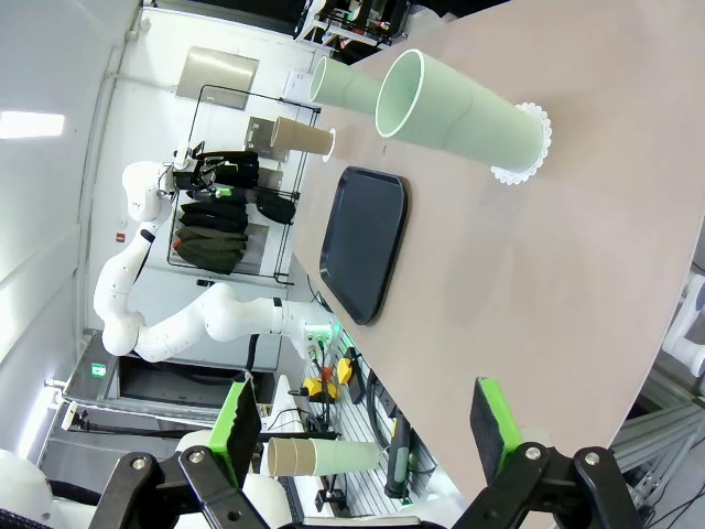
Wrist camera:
What's the camera depth reading for pixel <637, 270>? No need to be exact. Estimated at 26 cm.
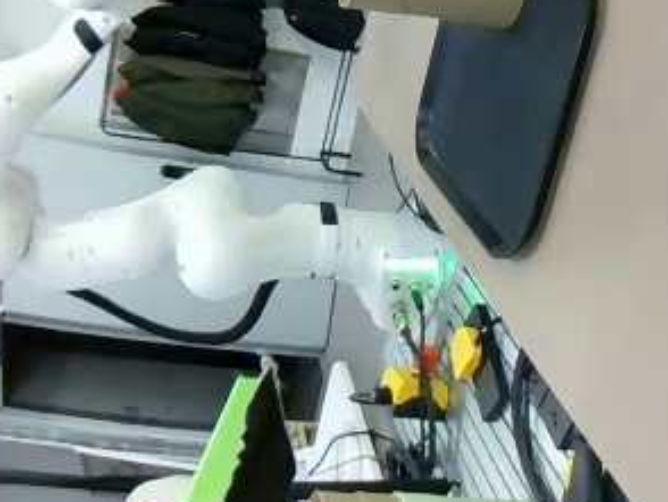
What's the camera depth reading for pixel <144, 219>? No need to be exact. Estimated at 117 cm.
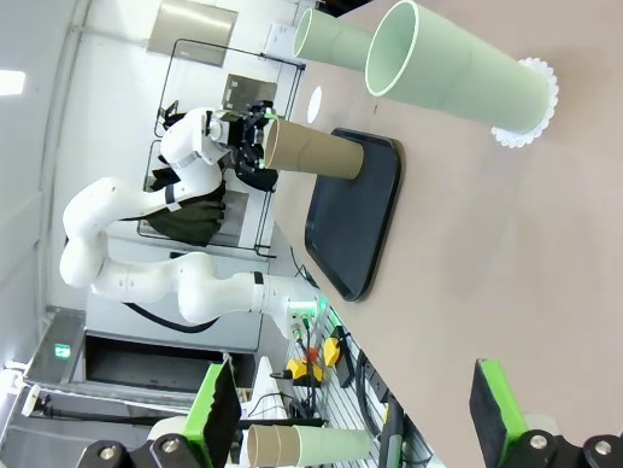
What's the camera depth reading for pixel <600, 206>? No need to be exact. Estimated at 30 cm.
